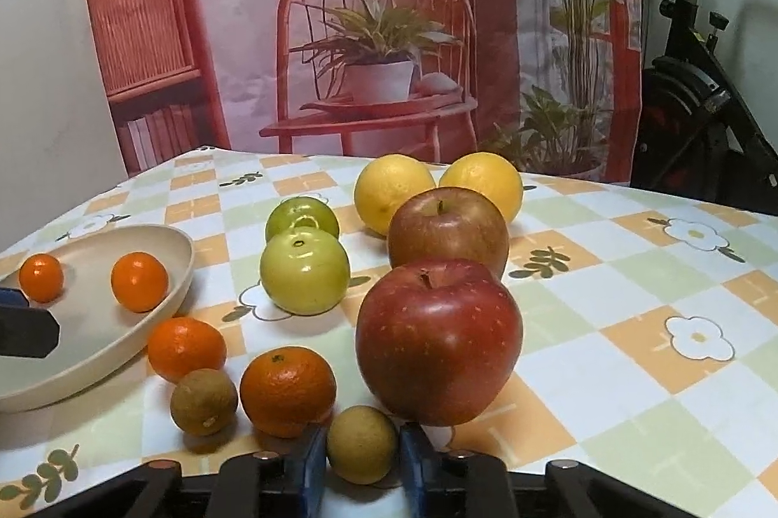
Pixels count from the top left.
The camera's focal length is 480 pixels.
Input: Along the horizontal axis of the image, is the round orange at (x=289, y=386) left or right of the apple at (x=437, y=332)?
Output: left
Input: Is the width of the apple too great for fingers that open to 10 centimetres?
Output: No
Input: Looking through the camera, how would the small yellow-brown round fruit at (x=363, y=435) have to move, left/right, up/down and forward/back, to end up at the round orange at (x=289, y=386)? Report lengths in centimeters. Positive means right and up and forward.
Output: -2.7, +1.1, +2.9
